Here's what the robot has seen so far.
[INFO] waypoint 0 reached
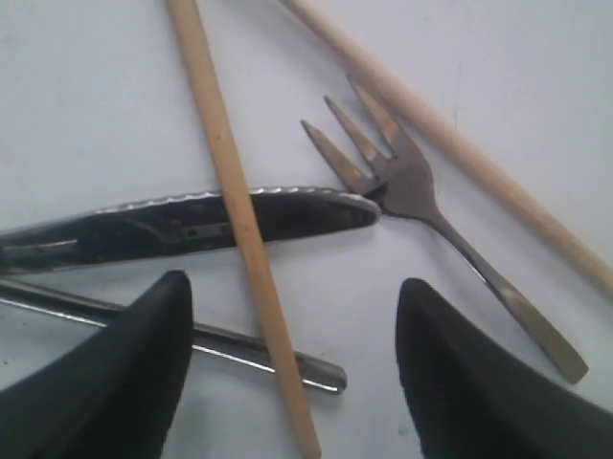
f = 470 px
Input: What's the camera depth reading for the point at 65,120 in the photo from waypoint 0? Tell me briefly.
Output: 128 mm.
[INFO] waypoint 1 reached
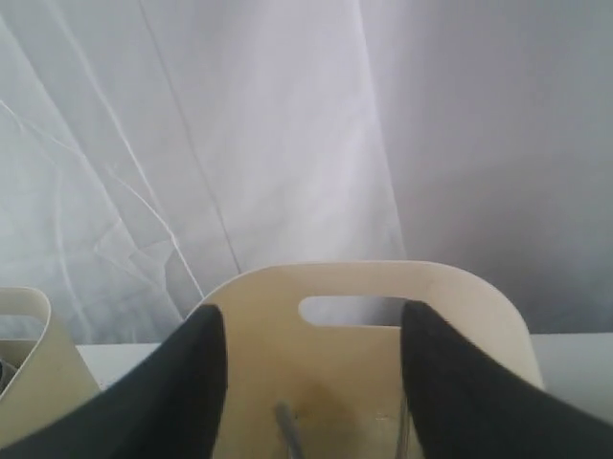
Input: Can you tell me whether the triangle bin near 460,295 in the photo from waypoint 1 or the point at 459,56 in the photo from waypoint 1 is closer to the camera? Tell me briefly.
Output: I'd say the triangle bin near 460,295 in the photo from waypoint 1.
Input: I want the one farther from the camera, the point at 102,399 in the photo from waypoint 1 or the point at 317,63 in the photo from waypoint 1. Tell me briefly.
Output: Farther: the point at 317,63 in the photo from waypoint 1
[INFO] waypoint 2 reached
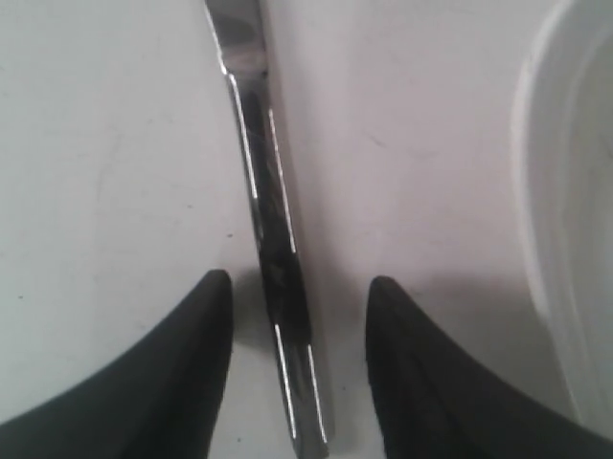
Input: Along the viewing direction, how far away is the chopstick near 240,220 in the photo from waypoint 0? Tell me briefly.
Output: I'd say 139 mm.
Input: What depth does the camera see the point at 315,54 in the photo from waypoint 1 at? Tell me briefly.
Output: 337 mm or so.
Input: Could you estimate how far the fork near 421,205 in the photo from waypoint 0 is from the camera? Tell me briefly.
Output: 157 mm, roughly.
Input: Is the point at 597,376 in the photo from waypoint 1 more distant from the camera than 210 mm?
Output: yes
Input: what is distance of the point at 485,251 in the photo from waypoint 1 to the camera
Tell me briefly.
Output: I'd say 407 mm.
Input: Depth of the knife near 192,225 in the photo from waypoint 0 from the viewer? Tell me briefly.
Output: Somewhere near 137 mm.
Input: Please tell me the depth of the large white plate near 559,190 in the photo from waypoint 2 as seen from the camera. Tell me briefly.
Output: Approximately 135 mm.
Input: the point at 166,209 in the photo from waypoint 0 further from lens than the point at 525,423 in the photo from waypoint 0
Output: yes
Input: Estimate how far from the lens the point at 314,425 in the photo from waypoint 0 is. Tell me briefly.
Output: 163 mm from the camera.
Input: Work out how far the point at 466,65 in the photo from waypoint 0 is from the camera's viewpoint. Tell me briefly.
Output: It's roughly 156 mm from the lens.
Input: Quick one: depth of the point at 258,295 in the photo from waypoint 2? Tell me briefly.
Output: Estimated at 129 mm.
